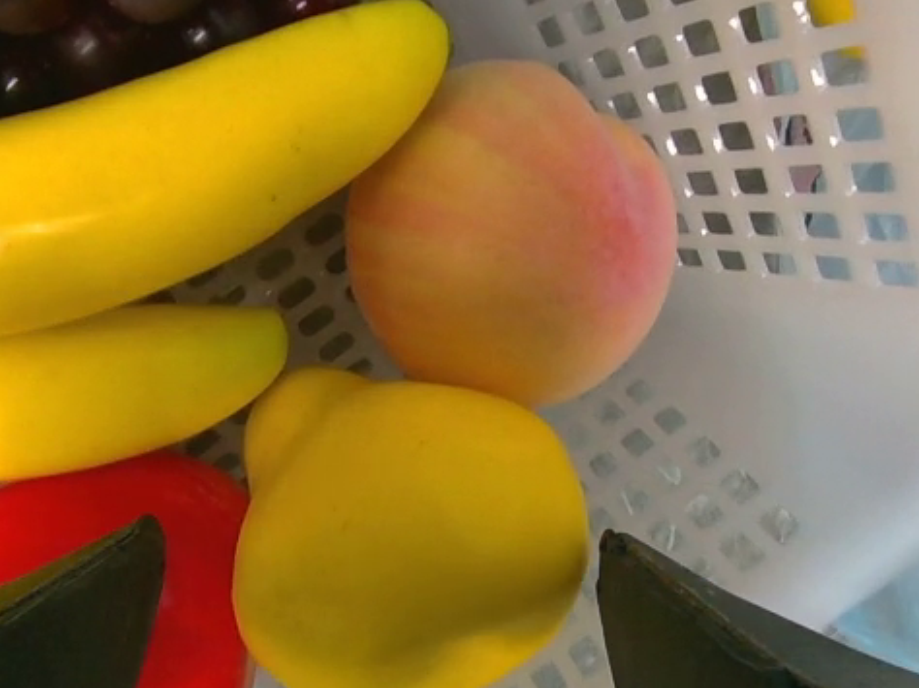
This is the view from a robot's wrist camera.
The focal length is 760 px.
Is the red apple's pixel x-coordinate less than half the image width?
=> Yes
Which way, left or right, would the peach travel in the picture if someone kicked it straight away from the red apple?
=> Right
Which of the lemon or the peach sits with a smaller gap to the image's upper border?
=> The peach
